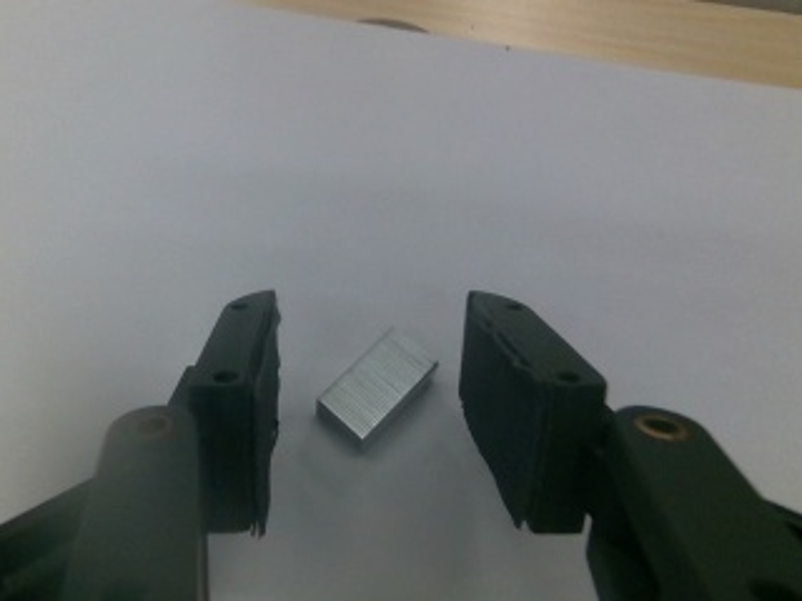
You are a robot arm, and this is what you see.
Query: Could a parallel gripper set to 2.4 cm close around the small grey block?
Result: Yep
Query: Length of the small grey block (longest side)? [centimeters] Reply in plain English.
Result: 2.4 cm.
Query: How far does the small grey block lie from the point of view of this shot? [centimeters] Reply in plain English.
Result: Looks like 11.1 cm.
